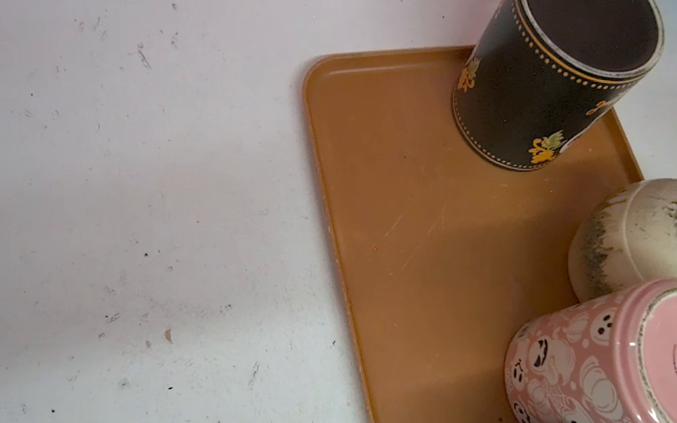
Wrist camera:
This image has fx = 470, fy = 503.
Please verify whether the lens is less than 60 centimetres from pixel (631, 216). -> yes
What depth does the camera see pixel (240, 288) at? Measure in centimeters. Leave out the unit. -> 31.6
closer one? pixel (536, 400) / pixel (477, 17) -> pixel (536, 400)
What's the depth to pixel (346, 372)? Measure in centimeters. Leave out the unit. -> 30.6
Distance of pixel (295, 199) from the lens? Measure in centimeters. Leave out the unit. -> 34.4
